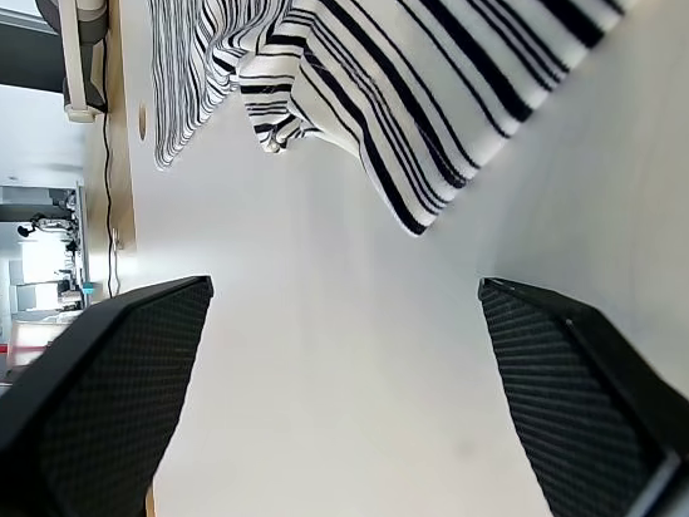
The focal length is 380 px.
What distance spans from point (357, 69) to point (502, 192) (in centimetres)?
6.1

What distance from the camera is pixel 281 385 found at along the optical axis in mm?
194

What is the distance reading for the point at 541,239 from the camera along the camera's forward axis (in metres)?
0.090

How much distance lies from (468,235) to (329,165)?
0.067 meters

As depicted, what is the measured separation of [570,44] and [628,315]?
60 millimetres

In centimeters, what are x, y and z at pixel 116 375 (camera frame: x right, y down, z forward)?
(-3.6, 1.9, 6.1)

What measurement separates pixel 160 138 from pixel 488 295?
348mm

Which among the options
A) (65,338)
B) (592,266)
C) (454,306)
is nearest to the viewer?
(65,338)

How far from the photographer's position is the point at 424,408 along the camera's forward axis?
11.9cm

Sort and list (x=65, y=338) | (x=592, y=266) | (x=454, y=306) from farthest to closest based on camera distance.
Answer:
(x=454, y=306) > (x=592, y=266) > (x=65, y=338)

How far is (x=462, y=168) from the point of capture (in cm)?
10.1

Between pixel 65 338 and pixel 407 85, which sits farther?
pixel 407 85

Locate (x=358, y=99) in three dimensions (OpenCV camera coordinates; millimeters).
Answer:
(4, -50, 122)

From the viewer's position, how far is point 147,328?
0.229 feet

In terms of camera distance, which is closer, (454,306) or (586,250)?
(586,250)

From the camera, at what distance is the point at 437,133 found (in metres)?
0.104

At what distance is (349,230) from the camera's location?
143 millimetres

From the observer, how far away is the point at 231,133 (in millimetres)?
226

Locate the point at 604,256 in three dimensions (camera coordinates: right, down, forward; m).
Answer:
(0.057, 0.000, 0.082)

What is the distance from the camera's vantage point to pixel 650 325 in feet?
0.248

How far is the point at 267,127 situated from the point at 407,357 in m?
0.116

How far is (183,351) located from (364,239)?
7.2 centimetres

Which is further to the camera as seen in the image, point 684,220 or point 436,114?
point 436,114
